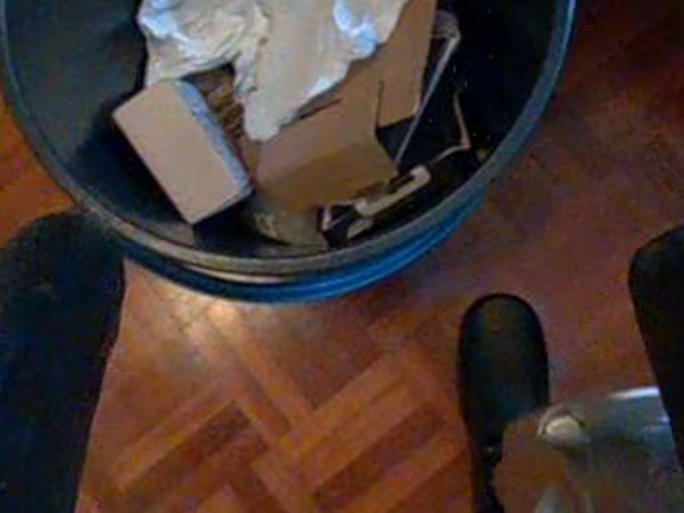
From the viewpoint of this photo, the spot at [547, 66] is 314 mm away.
distance from the spot at [24, 415] to the spot at [59, 335] is roughly 10 mm
The distance between the lens and the spot at [386, 80] is 375 mm.
